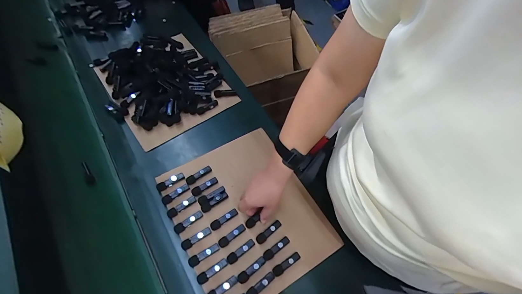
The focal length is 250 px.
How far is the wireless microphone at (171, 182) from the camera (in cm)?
59.4
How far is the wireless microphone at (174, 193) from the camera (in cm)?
58.3
